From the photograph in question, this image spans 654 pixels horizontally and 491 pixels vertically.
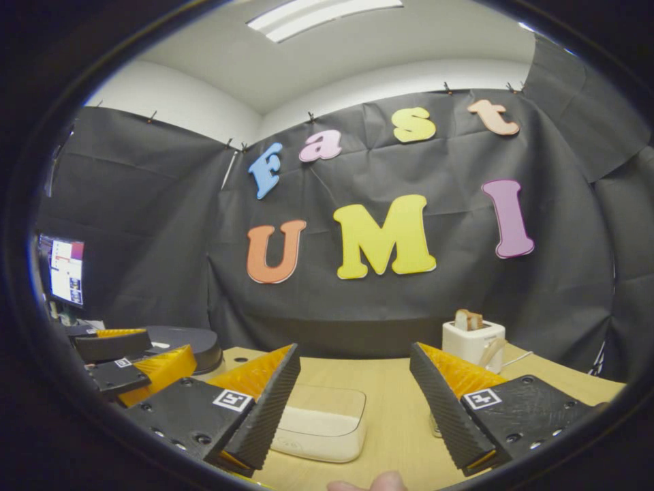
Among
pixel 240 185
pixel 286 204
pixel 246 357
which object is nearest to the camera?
pixel 246 357

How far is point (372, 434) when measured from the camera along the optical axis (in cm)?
24.7

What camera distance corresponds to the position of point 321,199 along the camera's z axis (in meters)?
0.954

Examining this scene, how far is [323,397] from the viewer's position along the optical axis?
0.428 metres

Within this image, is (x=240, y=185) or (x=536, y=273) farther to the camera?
(x=240, y=185)

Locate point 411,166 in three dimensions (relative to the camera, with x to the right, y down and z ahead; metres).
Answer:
(0.324, -0.362, 0.794)

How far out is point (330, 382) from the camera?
0.529m

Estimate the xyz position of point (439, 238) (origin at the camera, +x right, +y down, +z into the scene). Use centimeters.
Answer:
(36.7, -3.5, 67.4)

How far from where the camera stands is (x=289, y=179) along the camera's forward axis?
1087 mm

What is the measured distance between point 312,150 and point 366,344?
1.050 metres

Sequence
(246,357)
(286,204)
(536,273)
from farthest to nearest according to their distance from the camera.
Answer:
(286,204)
(246,357)
(536,273)

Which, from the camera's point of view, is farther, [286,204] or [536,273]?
[286,204]

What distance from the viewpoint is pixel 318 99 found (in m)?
1.894

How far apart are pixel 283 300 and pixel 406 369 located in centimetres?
56.9

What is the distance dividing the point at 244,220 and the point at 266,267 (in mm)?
360

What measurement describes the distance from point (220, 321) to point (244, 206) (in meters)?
0.720

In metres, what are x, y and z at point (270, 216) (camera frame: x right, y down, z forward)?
(-0.278, -0.165, 1.070)

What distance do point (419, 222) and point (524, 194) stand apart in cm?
42.2

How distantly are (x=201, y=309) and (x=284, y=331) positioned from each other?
0.546 metres

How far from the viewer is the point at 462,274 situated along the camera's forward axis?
1.996 feet

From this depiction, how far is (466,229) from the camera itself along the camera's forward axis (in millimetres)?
629

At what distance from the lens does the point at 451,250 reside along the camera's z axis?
25.34 inches

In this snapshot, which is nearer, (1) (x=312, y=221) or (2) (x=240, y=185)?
(1) (x=312, y=221)
